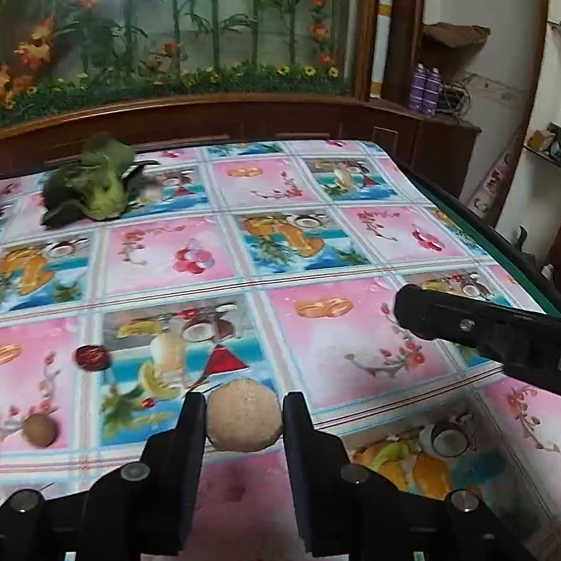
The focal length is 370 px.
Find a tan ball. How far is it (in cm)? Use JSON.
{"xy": [243, 415], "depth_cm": 11.1}
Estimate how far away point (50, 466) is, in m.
0.198
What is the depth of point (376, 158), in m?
0.581
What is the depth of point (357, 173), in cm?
54.3
